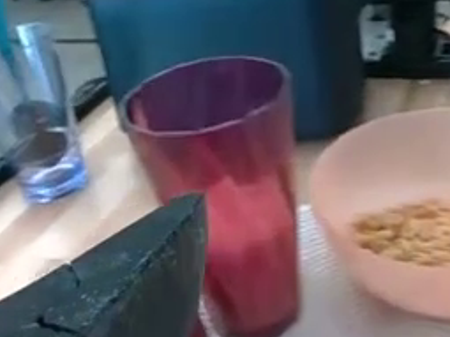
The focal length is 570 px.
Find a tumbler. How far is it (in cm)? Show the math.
Position in the image: (209, 112)
Opposite edges: (203, 60), (220, 333)
Size in the image = √((220 − 203)² + (333 − 60)²) = 274 px
Real size ≈ 16.4 cm
Depth = focal length × real size / size in the image = 570 × 16.4 / 274 = 34.1 cm
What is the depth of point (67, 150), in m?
0.523
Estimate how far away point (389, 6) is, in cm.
62.0
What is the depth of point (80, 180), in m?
0.536
